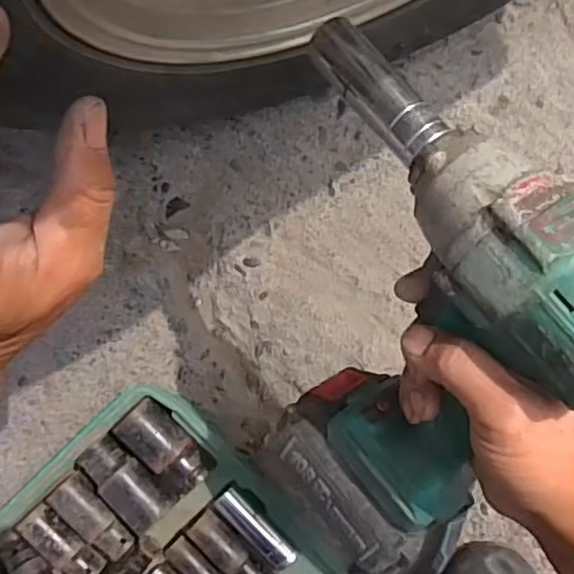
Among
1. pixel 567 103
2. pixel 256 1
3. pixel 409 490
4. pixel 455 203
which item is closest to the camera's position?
pixel 455 203

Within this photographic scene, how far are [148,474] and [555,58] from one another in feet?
1.511

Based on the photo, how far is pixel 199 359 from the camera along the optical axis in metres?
0.559

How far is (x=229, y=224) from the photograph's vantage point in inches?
21.70

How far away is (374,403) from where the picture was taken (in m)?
0.372

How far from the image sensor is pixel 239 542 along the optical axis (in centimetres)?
52.7

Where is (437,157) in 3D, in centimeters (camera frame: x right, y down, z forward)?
(6.3, -5.3, 27.2)

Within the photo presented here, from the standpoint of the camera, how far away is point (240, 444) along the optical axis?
55.6cm

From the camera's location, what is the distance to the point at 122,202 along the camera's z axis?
551 mm

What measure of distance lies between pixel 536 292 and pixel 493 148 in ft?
0.206

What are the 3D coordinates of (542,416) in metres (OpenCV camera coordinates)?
(0.109, 0.055, 0.272)

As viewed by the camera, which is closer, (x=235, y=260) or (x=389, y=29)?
(x=389, y=29)

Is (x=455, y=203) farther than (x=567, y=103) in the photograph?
No

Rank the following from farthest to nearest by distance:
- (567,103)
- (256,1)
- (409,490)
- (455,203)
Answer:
(567,103) → (256,1) → (409,490) → (455,203)

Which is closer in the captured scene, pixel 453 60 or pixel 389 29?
pixel 389 29

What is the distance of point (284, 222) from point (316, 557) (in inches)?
10.83

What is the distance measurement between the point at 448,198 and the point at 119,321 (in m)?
0.366

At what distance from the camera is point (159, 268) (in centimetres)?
55.9

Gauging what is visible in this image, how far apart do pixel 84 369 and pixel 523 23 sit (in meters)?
0.453

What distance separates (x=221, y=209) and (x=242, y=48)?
0.168 metres

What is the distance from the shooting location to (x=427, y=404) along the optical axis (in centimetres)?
31.6

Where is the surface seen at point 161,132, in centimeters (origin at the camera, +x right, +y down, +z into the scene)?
(-10.1, -12.4, 54.5)

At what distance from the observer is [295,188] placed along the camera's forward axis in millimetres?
544
